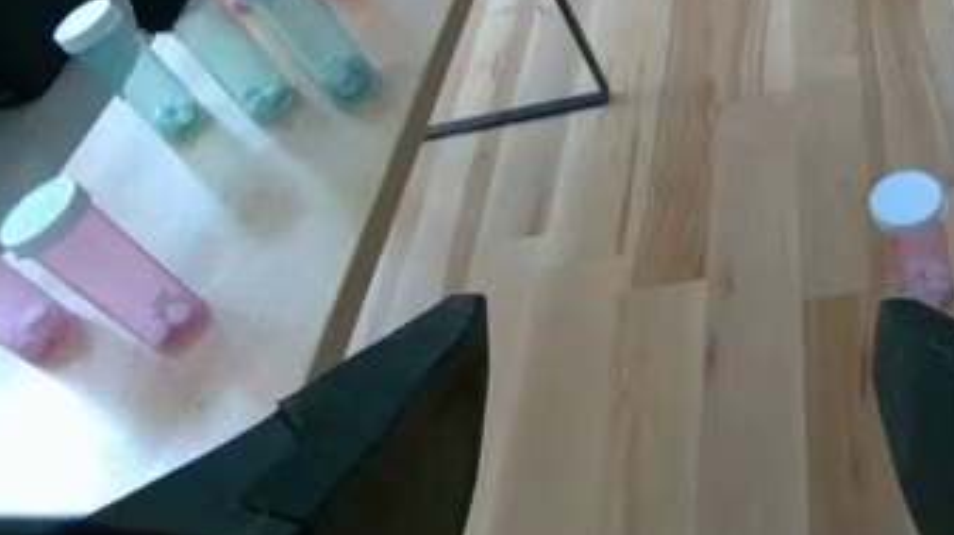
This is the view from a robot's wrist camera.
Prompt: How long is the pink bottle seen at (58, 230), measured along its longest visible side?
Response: 0.066 metres end to end.

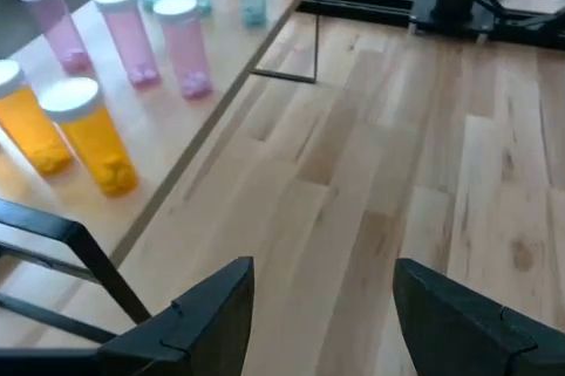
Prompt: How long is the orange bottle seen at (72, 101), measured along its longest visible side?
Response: 0.066 metres end to end.

